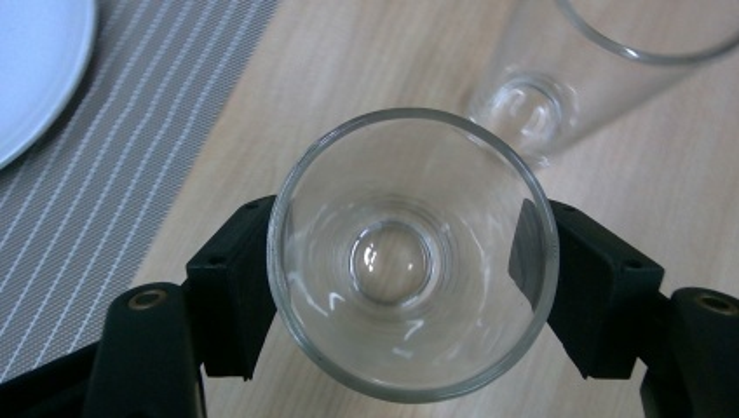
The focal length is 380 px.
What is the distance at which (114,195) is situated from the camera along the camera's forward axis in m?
0.208

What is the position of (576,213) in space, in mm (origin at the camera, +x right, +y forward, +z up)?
(51, 93, -1)

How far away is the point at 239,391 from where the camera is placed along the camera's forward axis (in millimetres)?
189

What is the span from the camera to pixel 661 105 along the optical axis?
0.208m

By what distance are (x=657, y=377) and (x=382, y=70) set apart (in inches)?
7.49

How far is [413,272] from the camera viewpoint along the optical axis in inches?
6.96

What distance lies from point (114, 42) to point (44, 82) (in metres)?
0.043

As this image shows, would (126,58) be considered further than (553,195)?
Yes

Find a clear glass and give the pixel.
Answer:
(410, 253)

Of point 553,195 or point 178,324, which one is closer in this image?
point 178,324

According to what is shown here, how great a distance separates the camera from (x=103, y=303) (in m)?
0.198

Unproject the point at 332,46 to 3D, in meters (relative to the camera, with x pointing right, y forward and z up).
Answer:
(-0.022, 0.220, 0.095)

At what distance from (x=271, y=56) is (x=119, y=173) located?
10.8 centimetres

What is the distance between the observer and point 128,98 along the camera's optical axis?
0.715ft

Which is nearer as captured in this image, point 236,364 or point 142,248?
point 236,364

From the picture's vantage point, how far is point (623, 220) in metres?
0.198

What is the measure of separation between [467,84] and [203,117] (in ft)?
0.497

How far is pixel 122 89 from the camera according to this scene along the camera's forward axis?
21.9 centimetres
